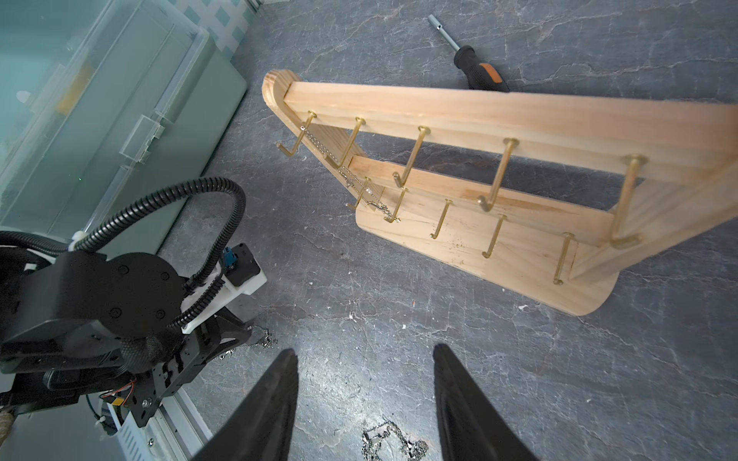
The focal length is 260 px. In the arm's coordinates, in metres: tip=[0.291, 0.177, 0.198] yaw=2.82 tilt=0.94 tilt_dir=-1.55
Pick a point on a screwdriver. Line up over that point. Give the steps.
Screwdriver: at (482, 77)
Where the gripper would land: (444, 352)
Gap right in the picture ~ 0.078 m
Gap up in the picture ~ 0.268 m
Picture right, in the arm's axes = (cos(yaw), sin(yaw)) = (cos(2.82), sin(2.82)) = (-0.949, 0.316)
Picture up, in the arm's axes = (-sin(yaw), cos(yaw)) = (-0.316, -0.949)
Move = gap right * picture right + gap up * picture up = 0.078 * (-0.949, 0.316) + 0.268 * (-0.316, -0.949) = (-0.159, -0.230) m
Target = tip + move = (0.291, 0.177) + (-0.159, -0.230) = (0.132, -0.053) m
Distance to move = sqrt((-0.159)**2 + (-0.230)**2) = 0.280 m
Lined up before the move (within 0.02 m)? 0.280 >= 0.02, so no
